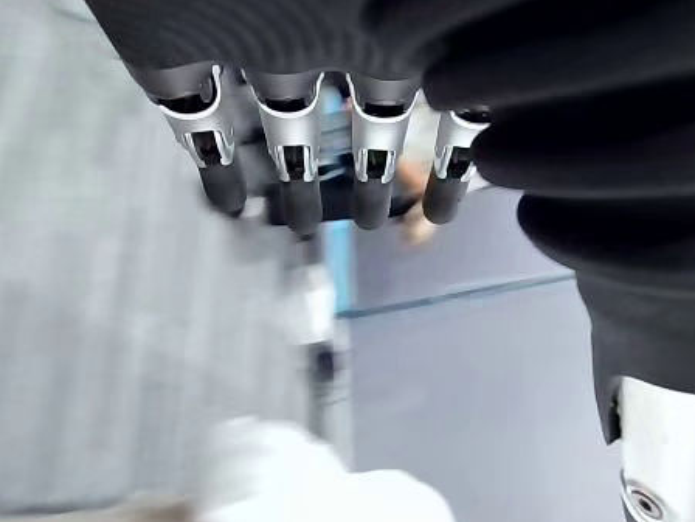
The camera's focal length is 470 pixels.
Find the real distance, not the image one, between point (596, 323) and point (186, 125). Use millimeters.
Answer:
115 millimeters
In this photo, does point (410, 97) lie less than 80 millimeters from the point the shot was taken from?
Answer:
no
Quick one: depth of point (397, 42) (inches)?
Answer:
3.4 inches
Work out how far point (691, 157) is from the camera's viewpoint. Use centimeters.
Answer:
4.6 centimeters
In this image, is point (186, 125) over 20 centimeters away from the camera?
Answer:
no
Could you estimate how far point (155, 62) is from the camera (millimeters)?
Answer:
107 millimeters
